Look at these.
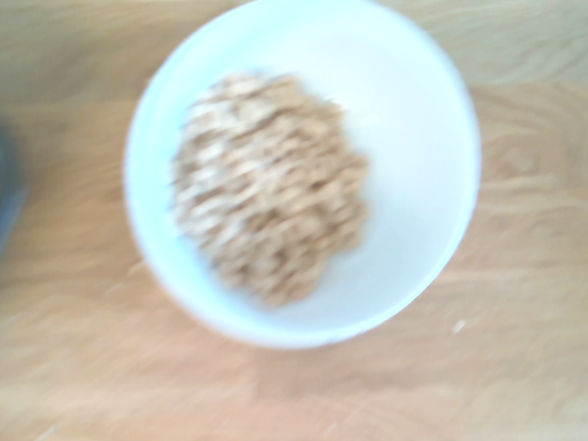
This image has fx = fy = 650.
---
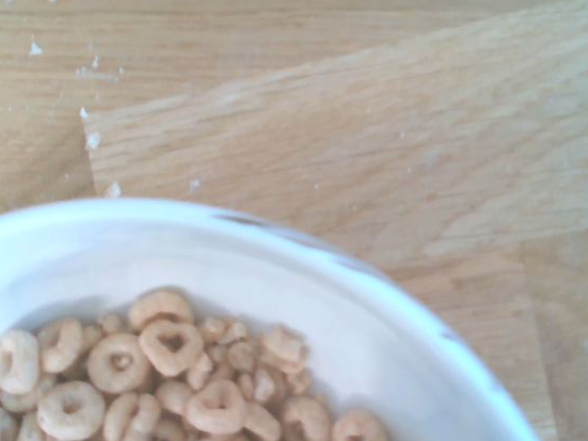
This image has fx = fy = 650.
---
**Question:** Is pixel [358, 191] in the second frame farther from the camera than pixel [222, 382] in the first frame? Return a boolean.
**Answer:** false

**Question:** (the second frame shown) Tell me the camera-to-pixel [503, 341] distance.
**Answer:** 147 millimeters

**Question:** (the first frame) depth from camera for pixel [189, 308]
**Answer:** 314 millimeters

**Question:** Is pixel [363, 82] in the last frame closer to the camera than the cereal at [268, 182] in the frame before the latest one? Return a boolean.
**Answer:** true

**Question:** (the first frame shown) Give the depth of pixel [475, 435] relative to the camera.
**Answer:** 325 millimeters

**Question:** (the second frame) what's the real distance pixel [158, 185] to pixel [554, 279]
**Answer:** 94 millimeters

